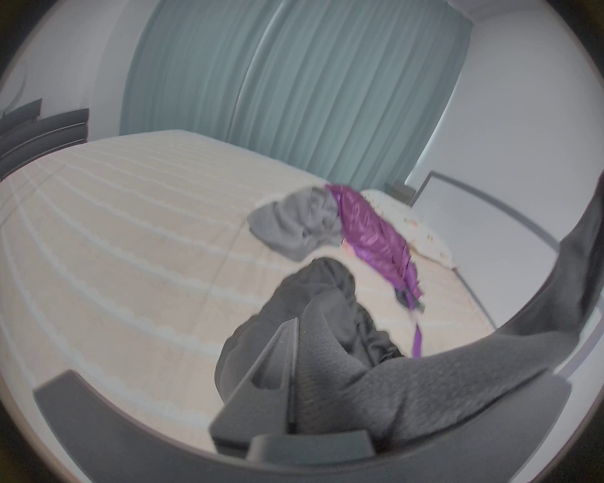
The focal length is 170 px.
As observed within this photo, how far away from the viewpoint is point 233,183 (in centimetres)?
50.1

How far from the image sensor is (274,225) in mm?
325

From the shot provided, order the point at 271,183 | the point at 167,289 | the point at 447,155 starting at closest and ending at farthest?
the point at 167,289 → the point at 271,183 → the point at 447,155

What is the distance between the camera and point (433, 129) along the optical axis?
1.10 m

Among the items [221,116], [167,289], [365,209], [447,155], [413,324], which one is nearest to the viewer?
[167,289]

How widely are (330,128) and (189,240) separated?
1.42 m

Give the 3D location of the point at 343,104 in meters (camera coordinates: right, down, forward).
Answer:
(0.339, -1.116, 1.104)

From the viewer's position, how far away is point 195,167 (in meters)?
0.49

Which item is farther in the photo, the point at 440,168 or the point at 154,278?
the point at 440,168

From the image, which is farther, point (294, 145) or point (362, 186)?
point (362, 186)

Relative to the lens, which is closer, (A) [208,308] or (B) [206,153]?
(A) [208,308]

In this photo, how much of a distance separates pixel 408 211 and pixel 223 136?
164.4cm

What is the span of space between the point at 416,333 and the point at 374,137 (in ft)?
4.96

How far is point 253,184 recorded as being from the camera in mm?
558

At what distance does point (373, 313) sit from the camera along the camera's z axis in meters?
0.29

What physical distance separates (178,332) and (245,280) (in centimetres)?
11.9

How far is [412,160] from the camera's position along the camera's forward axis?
1.32 metres

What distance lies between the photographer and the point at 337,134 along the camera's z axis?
1247 mm

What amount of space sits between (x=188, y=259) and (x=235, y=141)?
1500mm

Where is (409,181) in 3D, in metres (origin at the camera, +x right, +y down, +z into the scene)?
(1.008, -0.559, 1.345)

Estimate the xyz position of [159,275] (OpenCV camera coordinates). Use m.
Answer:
(-0.194, 0.047, 0.183)

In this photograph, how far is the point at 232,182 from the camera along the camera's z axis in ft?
1.65

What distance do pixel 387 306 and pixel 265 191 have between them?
0.48 metres
